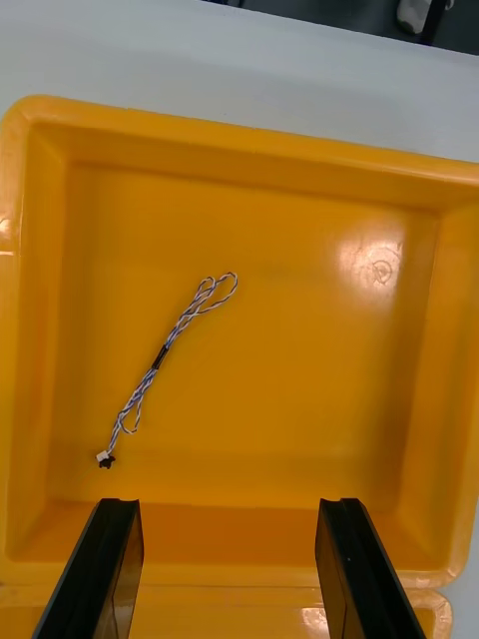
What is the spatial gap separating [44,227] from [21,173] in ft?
0.140

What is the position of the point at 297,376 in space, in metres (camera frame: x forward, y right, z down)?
(0.331, 0.056, 0.048)

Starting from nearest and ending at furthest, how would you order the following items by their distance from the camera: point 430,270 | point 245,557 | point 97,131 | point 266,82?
point 97,131 → point 245,557 → point 266,82 → point 430,270

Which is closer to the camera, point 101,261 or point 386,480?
point 101,261

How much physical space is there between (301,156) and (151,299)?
0.498 feet

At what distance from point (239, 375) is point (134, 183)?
0.568ft

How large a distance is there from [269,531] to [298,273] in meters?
0.208

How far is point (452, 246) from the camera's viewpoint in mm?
324

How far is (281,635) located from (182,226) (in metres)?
0.372

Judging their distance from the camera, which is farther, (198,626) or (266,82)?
(198,626)

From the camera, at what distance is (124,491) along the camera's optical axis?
0.323 m

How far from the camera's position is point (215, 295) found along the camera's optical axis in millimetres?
316

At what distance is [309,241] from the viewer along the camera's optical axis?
322 millimetres

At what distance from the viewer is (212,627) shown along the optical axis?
344 mm

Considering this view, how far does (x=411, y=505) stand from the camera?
1.100 feet

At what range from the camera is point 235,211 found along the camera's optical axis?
31.3 cm

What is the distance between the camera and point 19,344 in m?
0.242

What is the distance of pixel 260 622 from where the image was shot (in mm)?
349

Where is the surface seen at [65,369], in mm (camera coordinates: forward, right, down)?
(307, -130, 40)

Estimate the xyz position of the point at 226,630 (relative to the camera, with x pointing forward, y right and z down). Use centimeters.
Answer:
(34.6, -0.4, 27.6)

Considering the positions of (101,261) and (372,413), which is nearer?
(101,261)

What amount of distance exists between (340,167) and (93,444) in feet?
0.914

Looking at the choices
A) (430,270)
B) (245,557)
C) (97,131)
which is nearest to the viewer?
(97,131)
